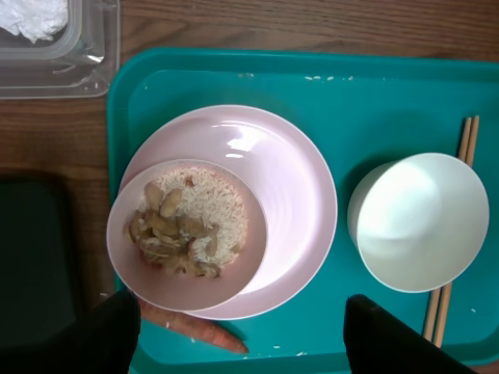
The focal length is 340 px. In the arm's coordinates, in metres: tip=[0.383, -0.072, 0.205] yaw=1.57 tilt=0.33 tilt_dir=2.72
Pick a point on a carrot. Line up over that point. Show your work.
Carrot: pixel (187, 325)
Where the gripper would land: (211, 193)
Gap right in the picture ~ -0.021 m
Gap up in the picture ~ -0.116 m
Picture right, in the arm's axes = (cos(yaw), sin(yaw)) = (cos(1.57), sin(1.57)) = (0.001, 1.000)
Picture up, in the arm's axes = (-sin(yaw), cos(yaw)) = (-1.000, 0.001)
Move = gap right * picture right + gap up * picture up = -0.021 * (0.001, 1.000) + (-0.116) * (-1.000, 0.001) = (0.116, -0.021) m
Target = tip + move = (0.383, -0.072) + (0.116, -0.021) = (0.499, -0.093) m
Distance to move = sqrt(0.116**2 + (-0.021)**2) = 0.118 m
Lined up before moving (within 0.02 m)? 0.118 >= 0.02, so no
